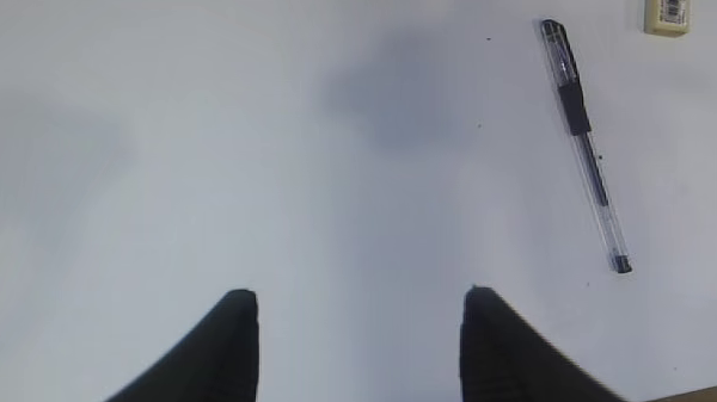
- Which way should the end effector shift to line up with the eraser at (666, 4), left or right?
= right
- How far is the pen at (582, 143) from my fingertips? I need it in centimeters. Number only.
= 26.4
- would 60 centimetres of forward travel leave the gripper short of the eraser at (666, 4)
Return a boolean.
= false
